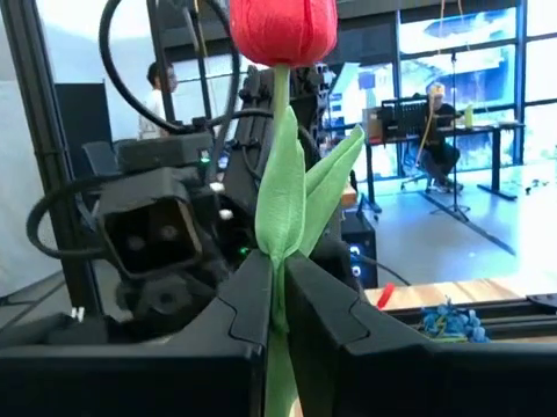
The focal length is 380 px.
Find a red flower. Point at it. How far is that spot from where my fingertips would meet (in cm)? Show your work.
Where the fingertips would meet: at (283, 268), depth ~ 10.9 cm
Red flower: at (283, 29), depth ~ 10.5 cm
Forward = object depth - fingertip depth = 10.5 - 10.9 = -0.4 cm
Right of the fingertips ~ 0.0 cm
Down from the fingertips ~ -6.8 cm
Total distance = sqrt(forward**2 + right**2 + down**2) = sqrt((-0.4)**2 + 0.0**2 + (-6.8)**2) = 6.8 cm
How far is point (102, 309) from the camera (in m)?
0.589
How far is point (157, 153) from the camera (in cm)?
24.8
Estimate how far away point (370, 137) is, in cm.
390.3
